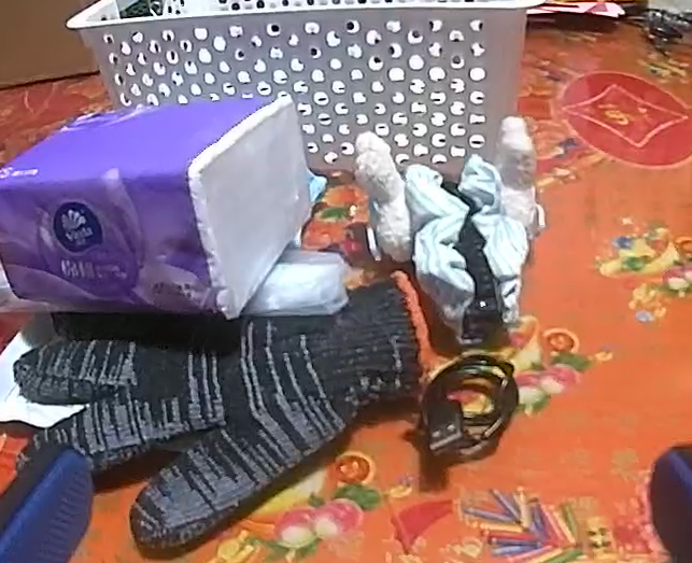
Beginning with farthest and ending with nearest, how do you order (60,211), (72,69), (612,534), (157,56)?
1. (72,69)
2. (157,56)
3. (60,211)
4. (612,534)

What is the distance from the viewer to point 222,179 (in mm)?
239

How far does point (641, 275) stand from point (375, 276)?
5.75 inches

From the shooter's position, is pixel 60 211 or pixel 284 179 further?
pixel 284 179

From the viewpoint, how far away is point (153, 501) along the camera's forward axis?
232 millimetres

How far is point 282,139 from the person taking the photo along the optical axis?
11.26 inches

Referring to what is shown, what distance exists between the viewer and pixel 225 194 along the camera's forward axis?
0.797 feet

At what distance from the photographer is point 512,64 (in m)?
0.355

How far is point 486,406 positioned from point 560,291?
0.291 ft

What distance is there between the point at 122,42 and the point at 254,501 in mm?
289

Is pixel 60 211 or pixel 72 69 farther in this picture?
pixel 72 69

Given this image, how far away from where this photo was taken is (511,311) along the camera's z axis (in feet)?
0.941

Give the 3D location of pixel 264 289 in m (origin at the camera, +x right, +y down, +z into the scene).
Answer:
(-0.035, 0.003, 0.280)

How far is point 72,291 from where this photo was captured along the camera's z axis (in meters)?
0.270

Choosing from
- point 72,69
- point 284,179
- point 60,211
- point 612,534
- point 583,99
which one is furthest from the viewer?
point 72,69

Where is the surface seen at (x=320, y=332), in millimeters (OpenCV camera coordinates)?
(-11, 21, 275)

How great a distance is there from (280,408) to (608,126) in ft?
1.167

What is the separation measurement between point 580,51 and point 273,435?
519mm

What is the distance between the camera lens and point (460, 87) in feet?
1.197

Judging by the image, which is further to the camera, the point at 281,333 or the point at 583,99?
the point at 583,99

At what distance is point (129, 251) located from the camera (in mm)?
247

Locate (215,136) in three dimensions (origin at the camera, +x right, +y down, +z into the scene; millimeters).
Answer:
(-50, -56, 247)

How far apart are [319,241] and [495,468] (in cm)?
17.8
